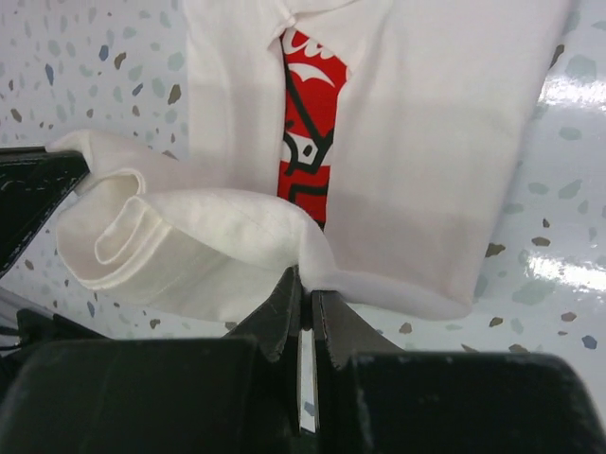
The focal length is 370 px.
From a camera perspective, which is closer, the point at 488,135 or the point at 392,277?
the point at 488,135

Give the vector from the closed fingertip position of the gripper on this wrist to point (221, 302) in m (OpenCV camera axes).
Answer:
(-0.043, 0.017, 0.036)

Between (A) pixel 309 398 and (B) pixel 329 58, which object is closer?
(B) pixel 329 58

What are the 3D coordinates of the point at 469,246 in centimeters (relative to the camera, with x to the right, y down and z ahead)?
(11.0, 0.9, 25.8)

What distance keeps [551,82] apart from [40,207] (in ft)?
0.971

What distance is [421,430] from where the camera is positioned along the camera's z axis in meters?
0.029

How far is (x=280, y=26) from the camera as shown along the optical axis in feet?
0.908

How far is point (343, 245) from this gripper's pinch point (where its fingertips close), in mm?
150

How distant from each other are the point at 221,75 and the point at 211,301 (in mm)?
209

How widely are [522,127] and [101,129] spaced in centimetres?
38.1

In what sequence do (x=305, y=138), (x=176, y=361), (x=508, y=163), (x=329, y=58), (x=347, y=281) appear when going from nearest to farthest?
(x=176, y=361) < (x=347, y=281) < (x=508, y=163) < (x=329, y=58) < (x=305, y=138)

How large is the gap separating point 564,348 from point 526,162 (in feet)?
0.421

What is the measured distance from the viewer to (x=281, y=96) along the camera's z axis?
29.1 cm

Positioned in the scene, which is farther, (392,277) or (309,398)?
(309,398)

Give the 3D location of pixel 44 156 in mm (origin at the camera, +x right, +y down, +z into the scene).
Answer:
(-137, -39, 190)

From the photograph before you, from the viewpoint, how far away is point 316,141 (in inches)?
11.30

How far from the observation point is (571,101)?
0.217 metres

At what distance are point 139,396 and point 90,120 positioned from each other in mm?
436

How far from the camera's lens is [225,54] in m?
0.302

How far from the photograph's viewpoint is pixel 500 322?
0.858 ft

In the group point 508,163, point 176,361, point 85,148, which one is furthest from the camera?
point 508,163

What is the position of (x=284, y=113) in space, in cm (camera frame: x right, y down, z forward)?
(-2.1, -9.5, 29.3)

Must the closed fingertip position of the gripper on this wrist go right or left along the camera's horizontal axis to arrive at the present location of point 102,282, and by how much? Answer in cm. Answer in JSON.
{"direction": "left", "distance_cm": 8.7}

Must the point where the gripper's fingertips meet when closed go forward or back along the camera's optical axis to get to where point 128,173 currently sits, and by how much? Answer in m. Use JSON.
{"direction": "forward", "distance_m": 0.040}

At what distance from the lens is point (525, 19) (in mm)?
217

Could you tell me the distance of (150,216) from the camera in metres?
0.154

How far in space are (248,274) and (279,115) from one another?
16.4 centimetres
